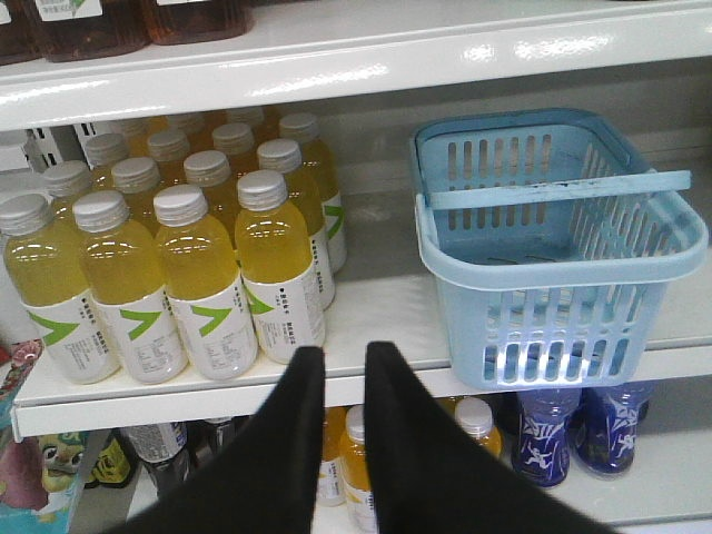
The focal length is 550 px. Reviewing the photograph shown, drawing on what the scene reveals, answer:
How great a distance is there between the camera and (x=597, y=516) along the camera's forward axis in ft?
2.200

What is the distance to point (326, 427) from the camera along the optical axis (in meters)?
0.638

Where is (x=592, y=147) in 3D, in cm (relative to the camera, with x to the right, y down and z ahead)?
(24.8, -9.8, 54.6)

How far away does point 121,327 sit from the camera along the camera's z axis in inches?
18.61

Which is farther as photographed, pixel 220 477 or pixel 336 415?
pixel 336 415

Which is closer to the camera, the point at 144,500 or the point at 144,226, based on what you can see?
the point at 144,226

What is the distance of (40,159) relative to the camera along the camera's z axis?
0.743m

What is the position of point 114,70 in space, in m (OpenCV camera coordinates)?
(-0.144, -0.111, 0.349)

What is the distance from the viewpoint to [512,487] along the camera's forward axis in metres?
0.068

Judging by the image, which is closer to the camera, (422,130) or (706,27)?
(706,27)

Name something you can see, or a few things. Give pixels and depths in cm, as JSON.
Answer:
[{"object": "basket", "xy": [556, 289], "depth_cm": 39.0}]

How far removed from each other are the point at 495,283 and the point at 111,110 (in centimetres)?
27.7

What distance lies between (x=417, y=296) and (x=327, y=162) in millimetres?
171

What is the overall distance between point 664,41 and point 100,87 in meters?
0.351

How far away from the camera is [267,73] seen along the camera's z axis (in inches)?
13.65

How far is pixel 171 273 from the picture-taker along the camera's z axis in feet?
1.478

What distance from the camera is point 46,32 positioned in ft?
1.197

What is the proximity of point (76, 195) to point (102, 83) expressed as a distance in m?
0.184
